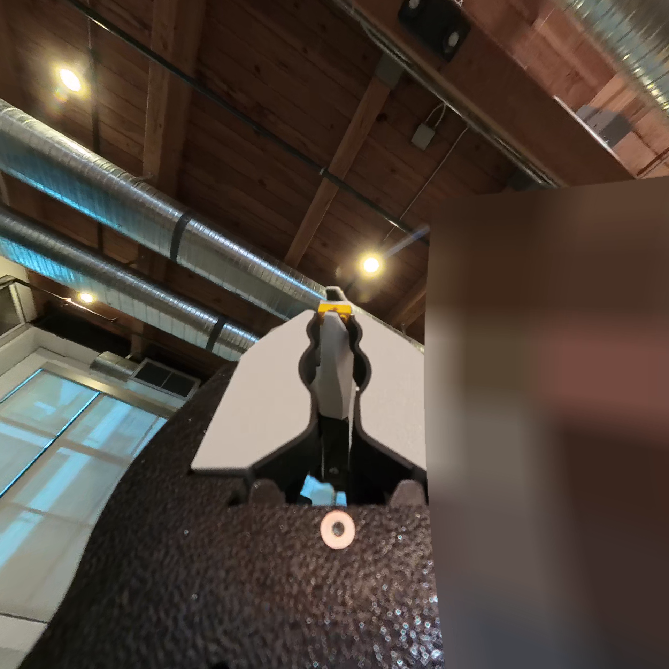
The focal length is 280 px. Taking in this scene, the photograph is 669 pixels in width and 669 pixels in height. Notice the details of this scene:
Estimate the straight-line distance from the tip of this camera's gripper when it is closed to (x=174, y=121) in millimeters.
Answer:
2709

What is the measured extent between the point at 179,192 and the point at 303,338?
3.123 metres

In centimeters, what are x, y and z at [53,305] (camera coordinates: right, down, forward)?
(-355.4, -36.8, 355.4)

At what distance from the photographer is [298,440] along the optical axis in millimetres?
69

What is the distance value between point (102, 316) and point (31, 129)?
6.174 ft

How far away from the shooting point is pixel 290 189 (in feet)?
7.871

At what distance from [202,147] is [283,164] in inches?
26.63

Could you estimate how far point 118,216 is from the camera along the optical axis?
2099 millimetres

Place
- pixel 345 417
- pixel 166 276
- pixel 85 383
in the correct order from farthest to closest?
1. pixel 85 383
2. pixel 166 276
3. pixel 345 417

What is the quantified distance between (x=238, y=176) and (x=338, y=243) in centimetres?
102.2

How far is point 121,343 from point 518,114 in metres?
4.732

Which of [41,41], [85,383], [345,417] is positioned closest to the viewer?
[345,417]

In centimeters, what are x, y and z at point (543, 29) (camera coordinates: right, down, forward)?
(121.4, -176.7, 162.8)

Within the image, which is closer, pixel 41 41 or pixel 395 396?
pixel 395 396

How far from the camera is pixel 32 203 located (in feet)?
9.025

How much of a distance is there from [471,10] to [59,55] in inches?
110.76

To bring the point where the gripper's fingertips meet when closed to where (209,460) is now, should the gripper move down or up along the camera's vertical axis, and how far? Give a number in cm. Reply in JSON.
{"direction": "down", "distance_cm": 3.8}

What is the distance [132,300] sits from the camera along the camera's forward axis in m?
2.485

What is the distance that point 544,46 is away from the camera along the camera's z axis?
1670mm

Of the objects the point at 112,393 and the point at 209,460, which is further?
the point at 112,393

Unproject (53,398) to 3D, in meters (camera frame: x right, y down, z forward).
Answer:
(-3.509, 0.795, 3.509)

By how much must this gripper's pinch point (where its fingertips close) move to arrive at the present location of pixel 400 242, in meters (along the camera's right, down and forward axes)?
(0.590, -0.811, 2.354)

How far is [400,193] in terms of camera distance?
2.323 m

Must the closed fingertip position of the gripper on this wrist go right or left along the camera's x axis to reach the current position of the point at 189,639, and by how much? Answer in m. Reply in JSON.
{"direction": "left", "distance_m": 0.020}

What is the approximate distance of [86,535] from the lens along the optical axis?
9.687 ft

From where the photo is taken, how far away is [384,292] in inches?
116.65
